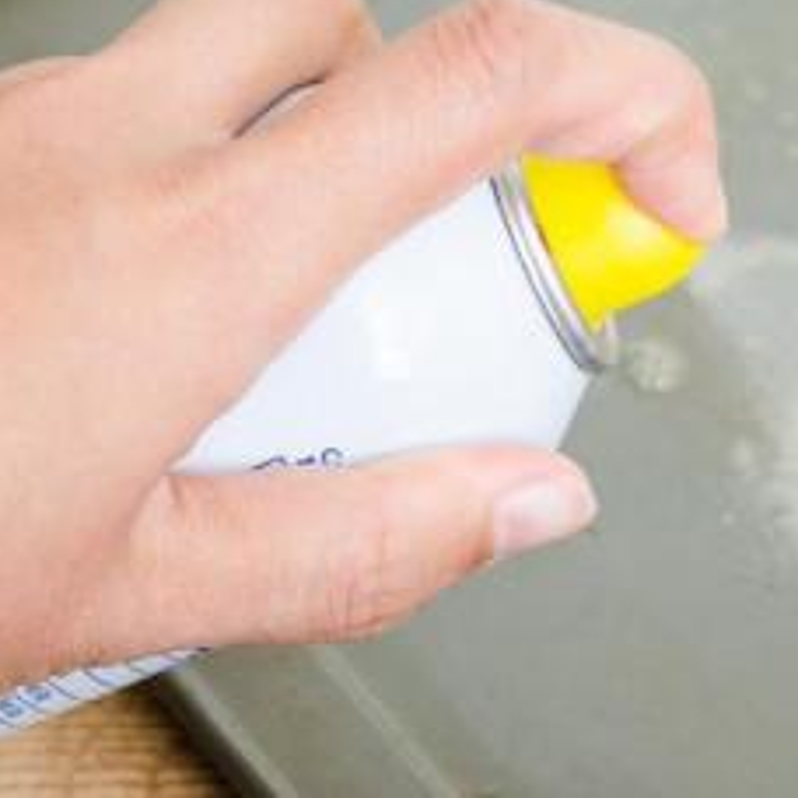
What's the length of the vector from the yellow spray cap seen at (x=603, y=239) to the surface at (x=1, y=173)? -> The yellow spray cap seen at (x=603, y=239) and the surface at (x=1, y=173) are 0.090 m apart.
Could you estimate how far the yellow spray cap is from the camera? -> Looking through the camera, the yellow spray cap is about 0.520 m away.
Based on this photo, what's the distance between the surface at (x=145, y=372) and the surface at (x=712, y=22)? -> The direct distance between the surface at (x=145, y=372) and the surface at (x=712, y=22) works out to 0.260 m.
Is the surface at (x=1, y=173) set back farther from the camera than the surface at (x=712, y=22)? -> No
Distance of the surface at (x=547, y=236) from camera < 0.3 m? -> No
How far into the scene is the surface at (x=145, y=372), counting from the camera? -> The distance between the lens and the surface at (x=145, y=372) is 0.474 m.
